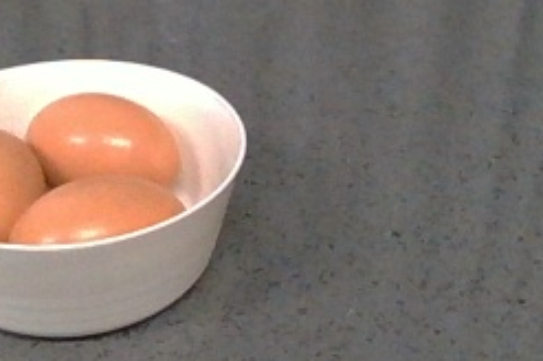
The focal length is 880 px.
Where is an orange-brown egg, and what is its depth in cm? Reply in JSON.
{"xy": [86, 133], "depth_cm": 30.2}
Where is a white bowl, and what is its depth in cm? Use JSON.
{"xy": [91, 287], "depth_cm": 24.8}
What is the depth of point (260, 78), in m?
0.429
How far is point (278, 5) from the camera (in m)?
0.510
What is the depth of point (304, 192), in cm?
34.0
